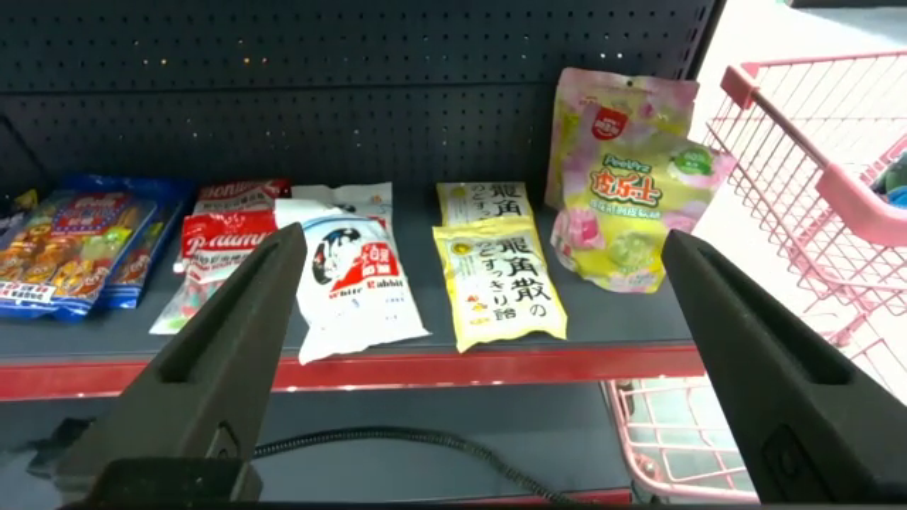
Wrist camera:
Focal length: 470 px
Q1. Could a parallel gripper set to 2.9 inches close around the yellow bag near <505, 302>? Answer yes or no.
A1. No.

